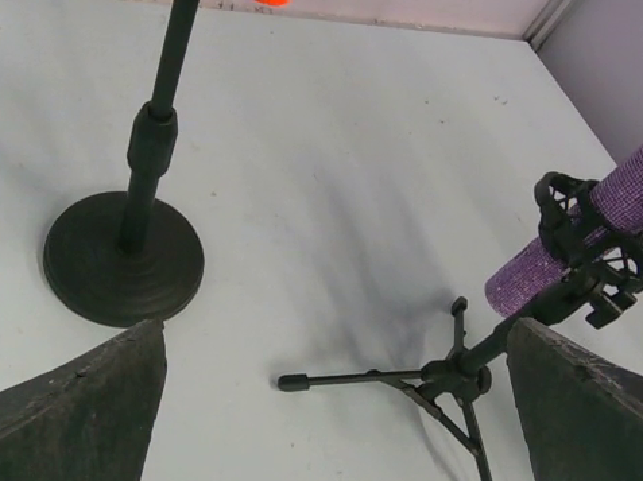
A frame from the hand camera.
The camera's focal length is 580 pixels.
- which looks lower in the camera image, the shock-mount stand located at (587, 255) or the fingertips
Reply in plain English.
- In the camera image, the fingertips appear lower than the shock-mount stand located at (587, 255).
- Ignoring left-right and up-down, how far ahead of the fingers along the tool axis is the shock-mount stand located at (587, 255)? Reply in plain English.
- The axial distance from the jaws to the shock-mount stand located at (587, 255) is 147 mm.
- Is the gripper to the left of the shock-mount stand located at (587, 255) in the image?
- Yep.
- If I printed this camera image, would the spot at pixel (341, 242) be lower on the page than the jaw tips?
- Nope.
